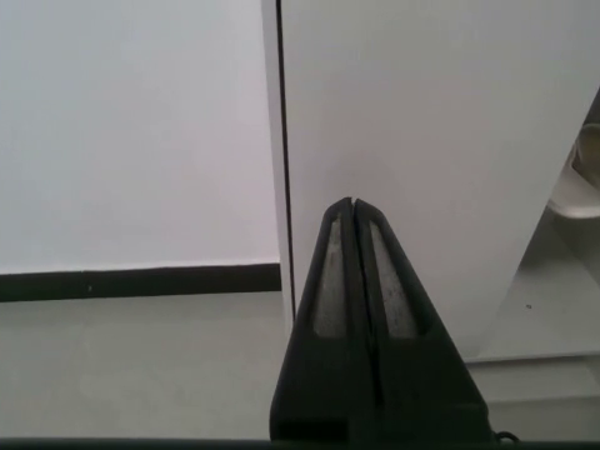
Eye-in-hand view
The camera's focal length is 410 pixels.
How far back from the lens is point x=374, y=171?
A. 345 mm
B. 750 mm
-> A.
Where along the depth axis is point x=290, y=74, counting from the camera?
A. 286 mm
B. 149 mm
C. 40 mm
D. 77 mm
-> A.
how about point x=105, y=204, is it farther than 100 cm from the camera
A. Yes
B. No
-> B.
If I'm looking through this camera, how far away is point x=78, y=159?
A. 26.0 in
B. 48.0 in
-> A.
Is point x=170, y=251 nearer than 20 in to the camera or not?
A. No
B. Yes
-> A.
